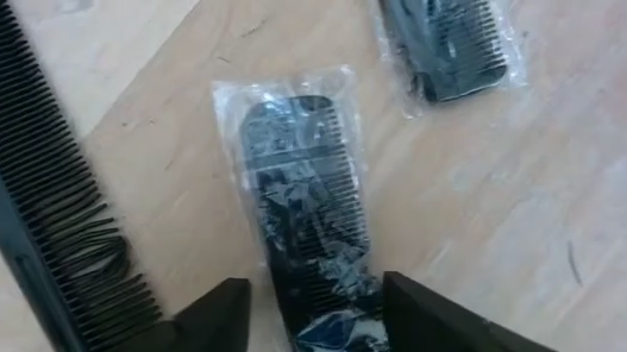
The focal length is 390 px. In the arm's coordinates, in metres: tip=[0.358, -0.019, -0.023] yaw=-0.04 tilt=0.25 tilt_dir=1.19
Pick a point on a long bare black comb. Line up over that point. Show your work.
Long bare black comb: pixel (24, 203)
Where the gripper would land: (312, 285)
Gap right in the image: about -0.072 m
Gap up in the image: about 0.024 m
Image right, in the arm's axes = (cos(yaw), sin(yaw)) = (cos(-0.04), sin(-0.04)) = (0.999, -0.040)
Image up, in the arm's axes = (-sin(yaw), cos(yaw)) = (0.040, 0.999)
Move = gap right * image right + gap up * image up = -0.072 * (0.999, -0.040) + 0.024 * (0.040, 0.999) = (-0.071, 0.027) m
New position = tip + move = (0.358, -0.019) + (-0.071, 0.027) = (0.287, 0.008) m
Length of the move = sqrt((-0.071)^2 + 0.027^2) = 0.076 m
Lined up before moving (within 0.02 m)? 0.076 >= 0.02, so no
